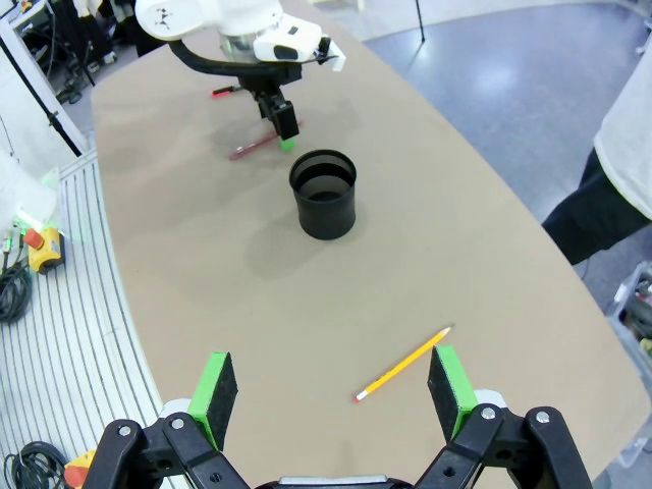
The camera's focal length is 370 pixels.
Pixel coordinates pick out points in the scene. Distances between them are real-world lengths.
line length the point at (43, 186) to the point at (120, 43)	2.66 m
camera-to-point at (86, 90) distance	2.30 m
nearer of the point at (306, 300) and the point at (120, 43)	The point at (306, 300)
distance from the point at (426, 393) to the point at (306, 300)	0.20 m
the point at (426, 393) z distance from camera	0.42 m
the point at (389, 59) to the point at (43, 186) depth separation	1.40 m
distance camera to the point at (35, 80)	1.33 m
